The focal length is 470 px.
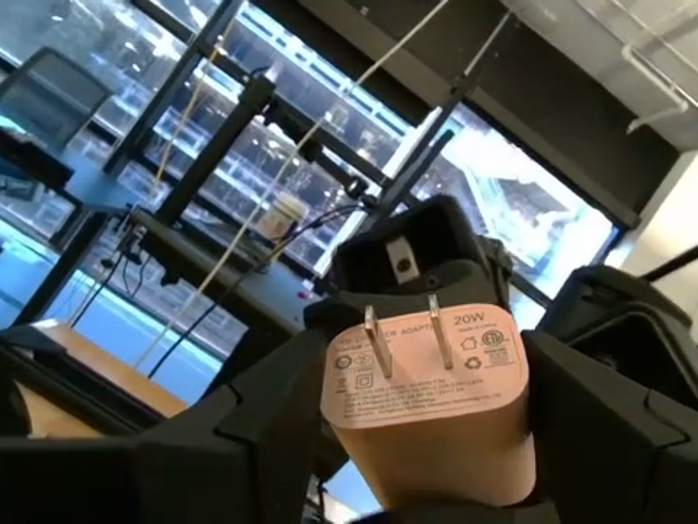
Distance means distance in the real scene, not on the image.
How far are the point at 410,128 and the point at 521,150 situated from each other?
0.830 metres

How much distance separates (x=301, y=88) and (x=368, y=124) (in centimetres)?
51.1

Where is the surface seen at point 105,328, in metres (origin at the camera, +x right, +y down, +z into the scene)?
(-1.231, 0.336, 2.447)

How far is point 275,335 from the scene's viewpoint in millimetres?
970

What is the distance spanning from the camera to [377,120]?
10.777 ft

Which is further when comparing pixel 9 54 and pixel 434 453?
pixel 9 54

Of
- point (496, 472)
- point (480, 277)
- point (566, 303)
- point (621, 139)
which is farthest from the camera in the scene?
point (621, 139)

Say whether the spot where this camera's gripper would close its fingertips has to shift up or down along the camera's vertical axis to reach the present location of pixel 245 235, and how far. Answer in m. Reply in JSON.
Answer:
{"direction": "up", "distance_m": 0.095}

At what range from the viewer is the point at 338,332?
4.29 inches

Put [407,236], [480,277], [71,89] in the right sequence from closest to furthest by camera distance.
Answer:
1. [480,277]
2. [407,236]
3. [71,89]

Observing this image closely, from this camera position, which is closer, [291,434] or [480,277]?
[291,434]

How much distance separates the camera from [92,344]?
70.1cm

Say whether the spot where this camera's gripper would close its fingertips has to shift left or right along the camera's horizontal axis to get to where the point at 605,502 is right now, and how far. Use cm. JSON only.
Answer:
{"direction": "right", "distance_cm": 2.2}

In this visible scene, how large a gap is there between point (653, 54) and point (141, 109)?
10.779 ft

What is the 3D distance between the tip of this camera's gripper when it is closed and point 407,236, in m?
0.099

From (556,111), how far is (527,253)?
1038mm

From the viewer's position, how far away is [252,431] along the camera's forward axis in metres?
0.063

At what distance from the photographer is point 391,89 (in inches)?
129.43

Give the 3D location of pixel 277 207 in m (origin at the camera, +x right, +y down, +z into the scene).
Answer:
(-0.211, -0.161, 1.412)

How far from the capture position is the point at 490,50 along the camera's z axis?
3.226 m

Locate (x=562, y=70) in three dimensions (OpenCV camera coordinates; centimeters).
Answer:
(152.0, -136.4, 326.4)

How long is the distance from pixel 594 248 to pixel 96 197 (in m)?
3.226

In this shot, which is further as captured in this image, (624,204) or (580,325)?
(624,204)

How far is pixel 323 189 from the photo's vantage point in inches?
123.83

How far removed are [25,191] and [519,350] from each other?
2.855 meters

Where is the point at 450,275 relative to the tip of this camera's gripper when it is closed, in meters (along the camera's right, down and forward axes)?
(0.020, -0.015, 0.062)

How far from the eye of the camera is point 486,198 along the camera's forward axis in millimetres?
3389
